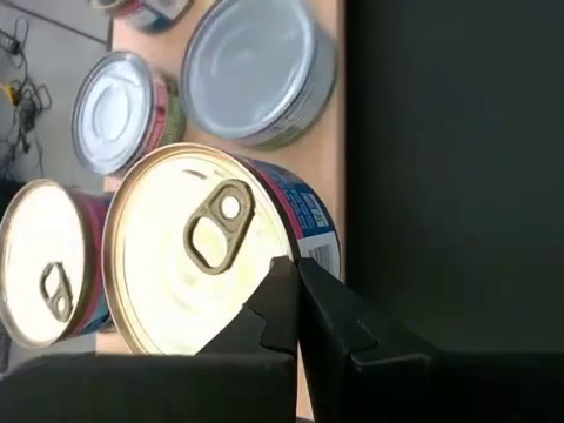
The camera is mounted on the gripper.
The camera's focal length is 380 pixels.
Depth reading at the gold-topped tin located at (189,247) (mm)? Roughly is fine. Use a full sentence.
The depth of the gold-topped tin located at (189,247) is 127 mm.

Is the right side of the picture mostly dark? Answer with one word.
Yes

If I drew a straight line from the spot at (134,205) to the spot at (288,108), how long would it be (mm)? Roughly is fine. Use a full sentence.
Measured point to point, the spot at (134,205) and the spot at (288,108) are 89 mm apart.

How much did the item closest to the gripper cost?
The photo doesn't show its price, so I can't tell.

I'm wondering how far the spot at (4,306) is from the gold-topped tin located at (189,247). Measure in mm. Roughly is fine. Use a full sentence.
The straight-line distance between the gold-topped tin located at (189,247) and the spot at (4,306) is 155 mm.

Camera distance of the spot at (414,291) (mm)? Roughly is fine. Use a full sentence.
The camera is separated from the spot at (414,291) by 224 mm.

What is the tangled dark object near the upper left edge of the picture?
It looks like a bunch of tangled cables.

